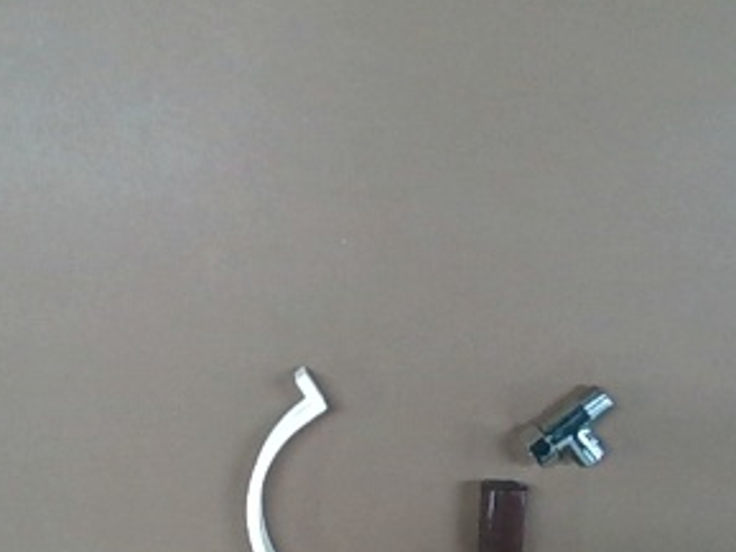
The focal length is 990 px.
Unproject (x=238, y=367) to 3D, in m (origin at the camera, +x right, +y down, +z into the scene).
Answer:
(-0.082, 0.058, 0.619)

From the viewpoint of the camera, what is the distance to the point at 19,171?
2.013 feet

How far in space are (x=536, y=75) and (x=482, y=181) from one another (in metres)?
0.07

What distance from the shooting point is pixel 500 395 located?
62.1 cm

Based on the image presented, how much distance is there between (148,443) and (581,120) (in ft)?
1.10

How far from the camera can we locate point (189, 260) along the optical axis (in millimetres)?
617

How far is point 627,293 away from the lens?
62.1 cm

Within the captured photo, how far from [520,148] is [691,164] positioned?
103 millimetres

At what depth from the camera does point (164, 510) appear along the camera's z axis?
0.62 metres

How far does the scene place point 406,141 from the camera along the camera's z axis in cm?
61.7

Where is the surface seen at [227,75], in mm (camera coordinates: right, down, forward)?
(-86, -121, 614)

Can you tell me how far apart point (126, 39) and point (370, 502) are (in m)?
0.33

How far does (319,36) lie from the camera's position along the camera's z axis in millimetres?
614

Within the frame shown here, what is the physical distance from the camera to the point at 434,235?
0.62m

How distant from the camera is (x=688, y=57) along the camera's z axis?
0.62 m

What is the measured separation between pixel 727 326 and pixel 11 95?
464 millimetres

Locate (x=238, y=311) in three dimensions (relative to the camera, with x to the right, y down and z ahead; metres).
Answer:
(-0.082, 0.023, 0.618)

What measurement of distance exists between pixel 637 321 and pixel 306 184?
22.1 centimetres
